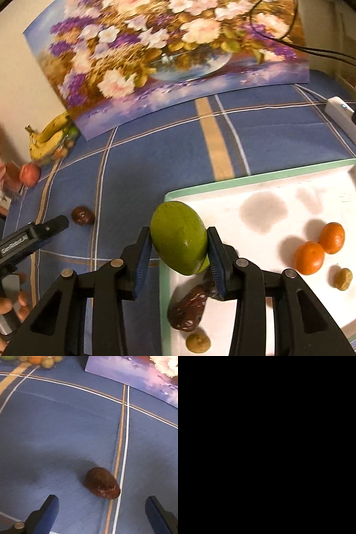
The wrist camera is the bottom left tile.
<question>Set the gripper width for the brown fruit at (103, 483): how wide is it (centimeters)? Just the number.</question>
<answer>2.9</answer>
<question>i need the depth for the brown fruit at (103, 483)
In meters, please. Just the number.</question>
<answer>0.148</answer>
